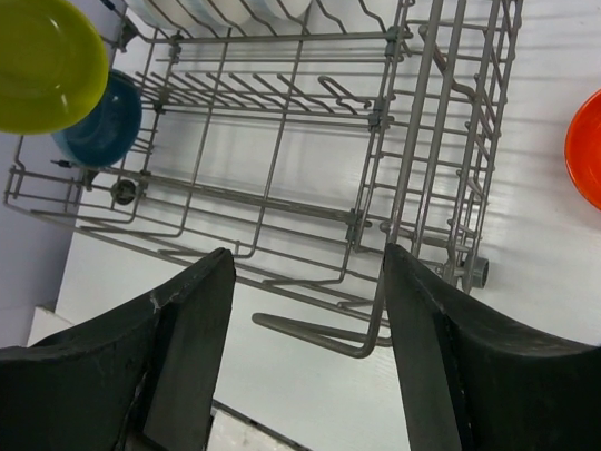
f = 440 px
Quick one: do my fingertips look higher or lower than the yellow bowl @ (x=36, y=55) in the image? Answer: lower
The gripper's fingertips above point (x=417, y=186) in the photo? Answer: no
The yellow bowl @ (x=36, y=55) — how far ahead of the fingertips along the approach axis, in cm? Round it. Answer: 23
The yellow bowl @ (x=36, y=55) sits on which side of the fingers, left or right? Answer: left
